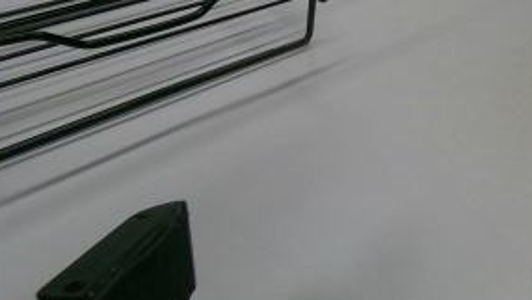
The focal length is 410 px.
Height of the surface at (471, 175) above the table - 0.000 metres.
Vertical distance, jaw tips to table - 0.048 metres.
